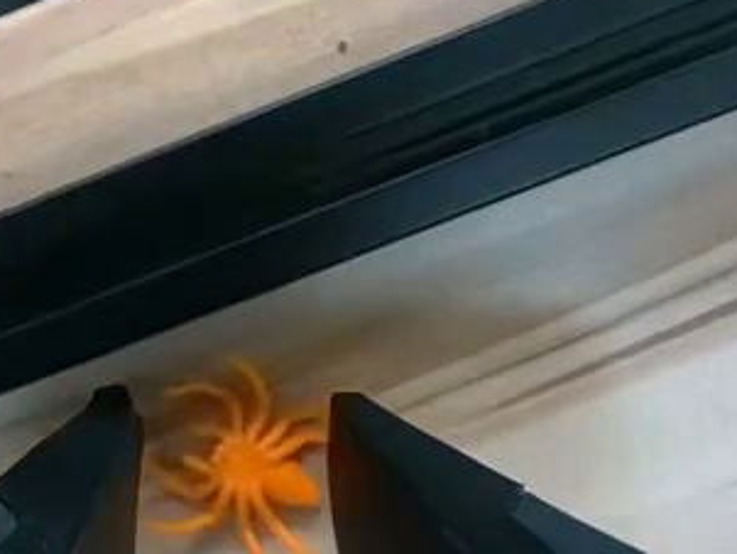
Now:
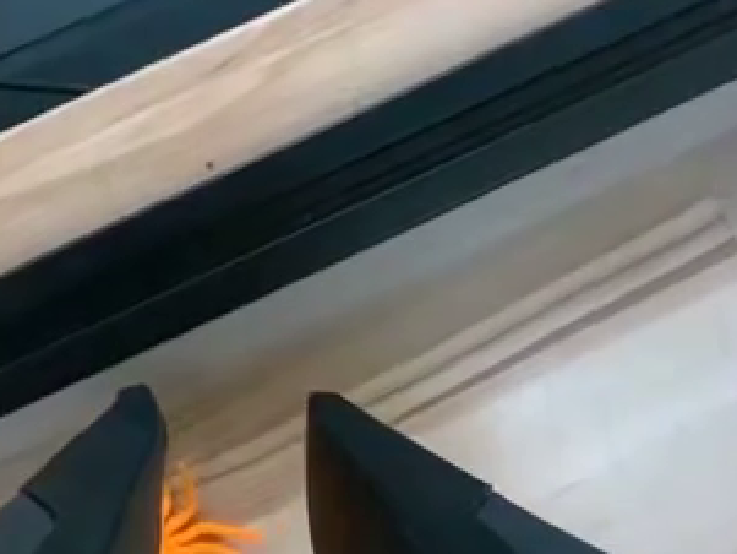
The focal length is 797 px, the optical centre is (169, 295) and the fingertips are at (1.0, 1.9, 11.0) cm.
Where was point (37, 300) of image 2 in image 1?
[92, 225]
